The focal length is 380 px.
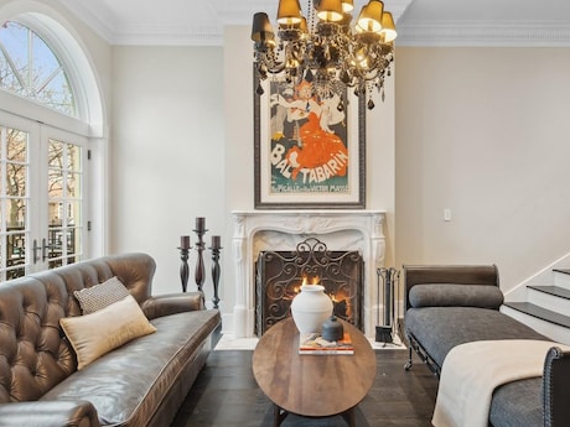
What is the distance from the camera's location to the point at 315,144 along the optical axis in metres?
3.81

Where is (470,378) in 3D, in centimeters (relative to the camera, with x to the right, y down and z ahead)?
(96, 85, 189)

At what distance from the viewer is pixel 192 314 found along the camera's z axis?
3064 mm

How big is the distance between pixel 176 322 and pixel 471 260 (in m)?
3.16

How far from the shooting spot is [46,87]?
3682 mm

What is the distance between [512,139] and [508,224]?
965 mm

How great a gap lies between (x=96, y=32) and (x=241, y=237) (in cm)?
266

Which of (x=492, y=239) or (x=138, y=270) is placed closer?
(x=138, y=270)

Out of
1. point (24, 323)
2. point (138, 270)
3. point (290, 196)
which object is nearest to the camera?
point (24, 323)

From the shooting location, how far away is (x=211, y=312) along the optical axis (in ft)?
10.4

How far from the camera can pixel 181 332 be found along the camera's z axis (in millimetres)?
2662

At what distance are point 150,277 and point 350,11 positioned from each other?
2592mm

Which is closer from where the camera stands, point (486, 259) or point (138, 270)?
point (138, 270)

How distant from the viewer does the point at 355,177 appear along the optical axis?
381 cm

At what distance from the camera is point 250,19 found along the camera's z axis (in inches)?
150

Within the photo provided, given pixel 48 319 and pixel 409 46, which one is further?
pixel 409 46

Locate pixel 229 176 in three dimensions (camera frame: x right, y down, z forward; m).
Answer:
(-0.55, -0.38, 3.89)

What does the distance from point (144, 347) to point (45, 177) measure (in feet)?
6.80

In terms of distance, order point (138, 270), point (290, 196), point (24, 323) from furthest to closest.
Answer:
point (290, 196) > point (138, 270) > point (24, 323)

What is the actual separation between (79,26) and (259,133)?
2.04 metres

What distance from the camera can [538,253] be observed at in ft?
13.3

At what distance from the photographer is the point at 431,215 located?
4.10 meters

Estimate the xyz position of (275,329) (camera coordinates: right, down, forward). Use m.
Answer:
(-0.06, 0.81, 2.66)
